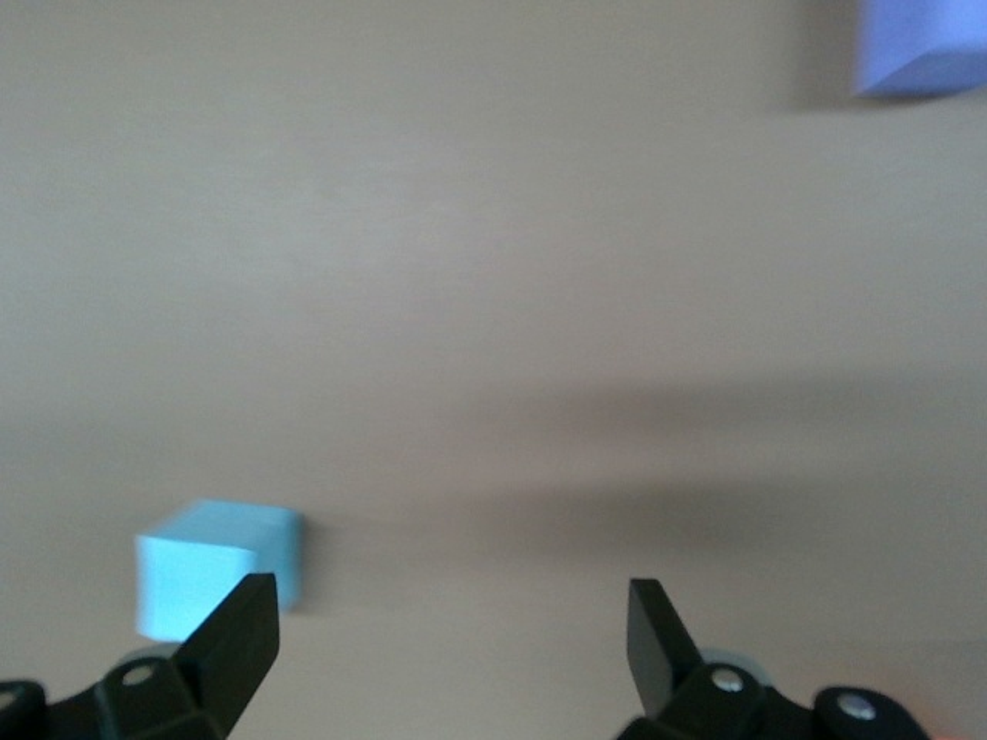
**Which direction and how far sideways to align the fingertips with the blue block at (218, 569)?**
Approximately 13.8 cm left.

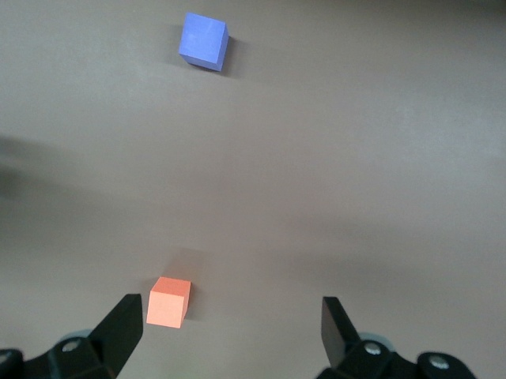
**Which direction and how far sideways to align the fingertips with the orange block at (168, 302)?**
Approximately 13.7 cm left.

